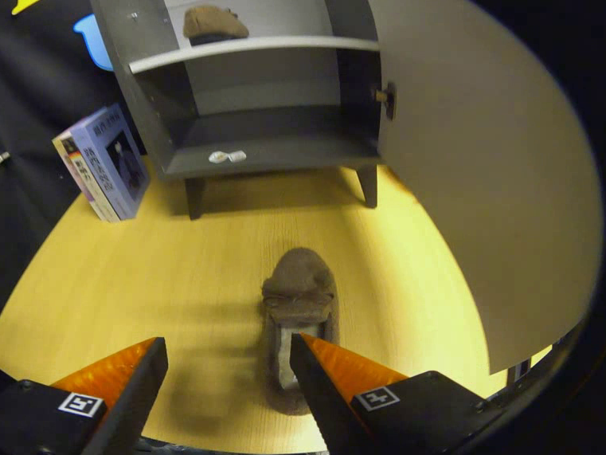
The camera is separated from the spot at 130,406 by 6 centimeters.
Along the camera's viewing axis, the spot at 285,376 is 24 centimeters out.
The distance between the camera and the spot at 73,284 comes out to 34 centimeters.
